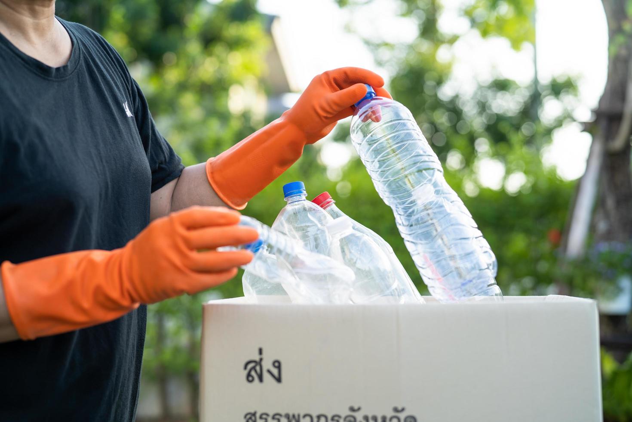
From where this photo was taken, how far away is the orange rubber glove located at (288,135)? Tell me briefly.
Depth: 1024 mm.
Estimate the camera's range to the spot at pixel (341,290). Tell me briefly.
The spot at pixel (341,290) sits about 896 mm away.
What's farther from the viewpoint: the clear plastic water bottle located at (423,201) or the spot at pixel (142,265)? Tell me briefly.
The clear plastic water bottle located at (423,201) is the more distant one.
